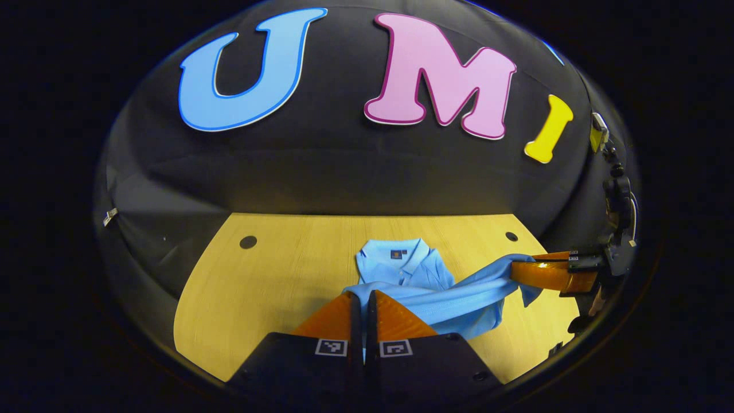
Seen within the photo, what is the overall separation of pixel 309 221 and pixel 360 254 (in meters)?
0.19

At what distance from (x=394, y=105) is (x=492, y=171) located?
352mm

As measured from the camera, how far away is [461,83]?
0.24 m

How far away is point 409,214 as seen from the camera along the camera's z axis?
531mm

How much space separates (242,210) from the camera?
46.8 centimetres

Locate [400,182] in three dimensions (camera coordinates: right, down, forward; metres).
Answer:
(0.070, -0.075, 0.429)

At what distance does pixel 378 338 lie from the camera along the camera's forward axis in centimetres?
7.3

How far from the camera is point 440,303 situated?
148 millimetres

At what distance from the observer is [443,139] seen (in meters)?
0.35

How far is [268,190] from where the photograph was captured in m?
0.41

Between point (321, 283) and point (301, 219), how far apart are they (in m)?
0.24

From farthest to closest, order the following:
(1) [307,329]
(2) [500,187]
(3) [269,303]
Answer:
(2) [500,187] → (3) [269,303] → (1) [307,329]

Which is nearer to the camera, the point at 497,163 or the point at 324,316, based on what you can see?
the point at 324,316

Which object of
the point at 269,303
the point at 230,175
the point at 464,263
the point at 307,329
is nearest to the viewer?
the point at 307,329

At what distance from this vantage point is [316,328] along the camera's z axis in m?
0.08

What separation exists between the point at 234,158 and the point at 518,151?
728 mm

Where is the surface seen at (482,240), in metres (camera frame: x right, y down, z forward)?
(0.340, 0.101, 0.486)

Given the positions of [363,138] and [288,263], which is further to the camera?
[288,263]

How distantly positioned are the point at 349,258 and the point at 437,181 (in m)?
0.30

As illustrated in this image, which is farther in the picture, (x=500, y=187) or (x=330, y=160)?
(x=500, y=187)

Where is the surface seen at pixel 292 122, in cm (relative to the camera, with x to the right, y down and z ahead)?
(-13.8, -17.8, 27.3)

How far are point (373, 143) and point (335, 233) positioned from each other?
0.896 ft

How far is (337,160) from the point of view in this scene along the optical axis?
1.177 ft
